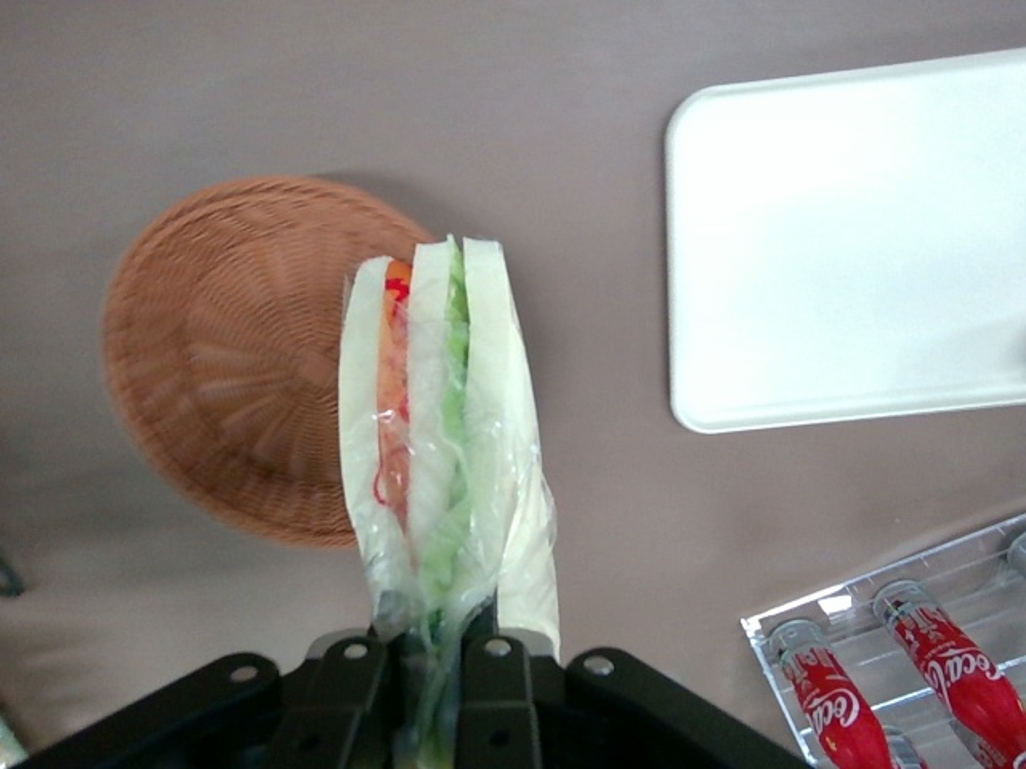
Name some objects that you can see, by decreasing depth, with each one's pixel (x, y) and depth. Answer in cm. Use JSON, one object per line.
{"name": "clear plastic bin", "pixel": [970, 575], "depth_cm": 59.5}
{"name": "red coca-cola bottle", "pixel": [840, 718], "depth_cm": 51.1}
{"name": "red coca-cola bottle", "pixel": [967, 681], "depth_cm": 48.9}
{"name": "brown wicker basket", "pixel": [223, 318], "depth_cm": 48.4}
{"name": "white tray", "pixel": [844, 245], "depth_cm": 47.1}

